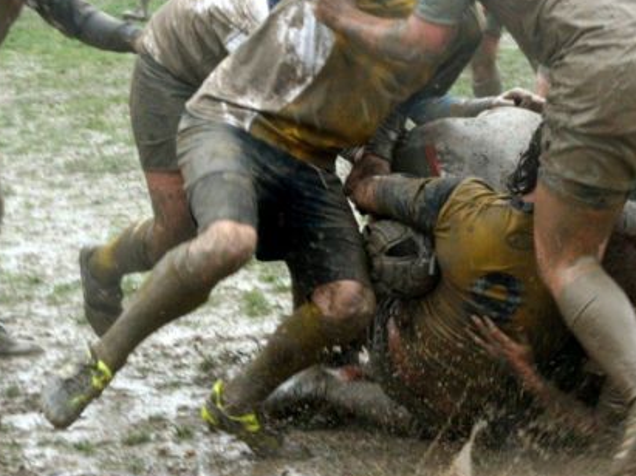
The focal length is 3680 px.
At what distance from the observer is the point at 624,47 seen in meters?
10.1

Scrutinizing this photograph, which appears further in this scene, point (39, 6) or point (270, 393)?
point (39, 6)

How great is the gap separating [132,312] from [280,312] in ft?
13.2

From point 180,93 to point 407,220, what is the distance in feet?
5.25

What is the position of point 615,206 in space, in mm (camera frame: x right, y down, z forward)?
(855, -91, 10575)

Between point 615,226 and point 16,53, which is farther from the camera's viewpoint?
point 16,53

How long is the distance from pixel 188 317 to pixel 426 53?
184 inches

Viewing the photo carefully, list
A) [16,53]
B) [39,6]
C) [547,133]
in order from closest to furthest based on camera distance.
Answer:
[547,133] → [39,6] → [16,53]

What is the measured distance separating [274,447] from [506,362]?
33.8 inches

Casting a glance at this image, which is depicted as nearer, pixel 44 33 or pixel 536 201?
pixel 536 201

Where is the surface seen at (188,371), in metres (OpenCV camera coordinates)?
(-0.48, 0.50, 13.71)

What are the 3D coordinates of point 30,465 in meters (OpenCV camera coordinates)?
(-0.89, 0.71, 11.46)

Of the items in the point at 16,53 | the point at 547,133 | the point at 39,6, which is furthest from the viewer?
the point at 16,53

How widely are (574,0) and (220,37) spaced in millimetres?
2444

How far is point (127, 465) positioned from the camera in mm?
11444

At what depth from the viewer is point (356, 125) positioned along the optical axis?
11615 millimetres

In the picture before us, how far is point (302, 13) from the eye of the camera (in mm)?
11498

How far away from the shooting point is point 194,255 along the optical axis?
10.8 metres

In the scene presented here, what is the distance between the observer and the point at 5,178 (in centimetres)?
2063

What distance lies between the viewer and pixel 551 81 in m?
10.5

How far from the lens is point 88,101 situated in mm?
25723

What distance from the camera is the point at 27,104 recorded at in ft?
84.5

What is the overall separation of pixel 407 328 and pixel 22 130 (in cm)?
1234
